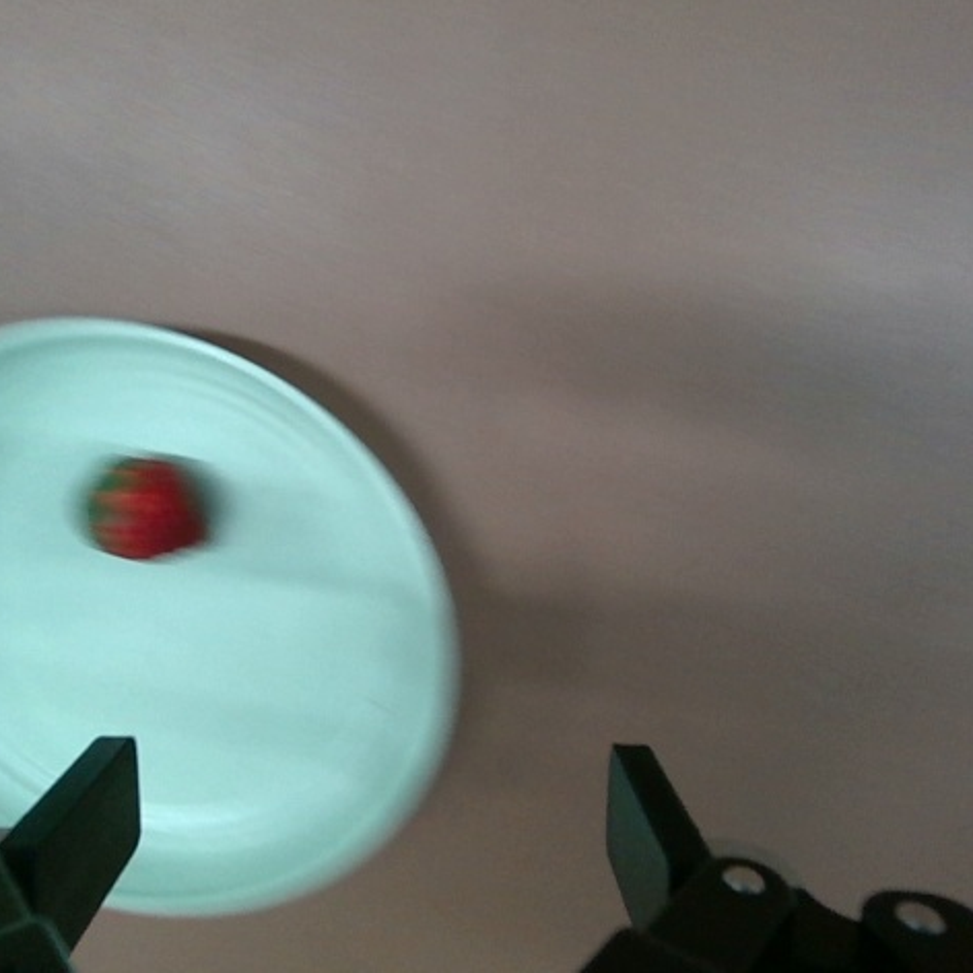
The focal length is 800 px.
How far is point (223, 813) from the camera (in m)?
0.28
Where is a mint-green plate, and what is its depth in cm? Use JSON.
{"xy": [275, 662], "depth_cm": 26.4}
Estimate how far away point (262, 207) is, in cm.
23.0
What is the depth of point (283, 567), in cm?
25.4
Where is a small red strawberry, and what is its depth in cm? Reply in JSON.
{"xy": [145, 514], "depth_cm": 23.2}
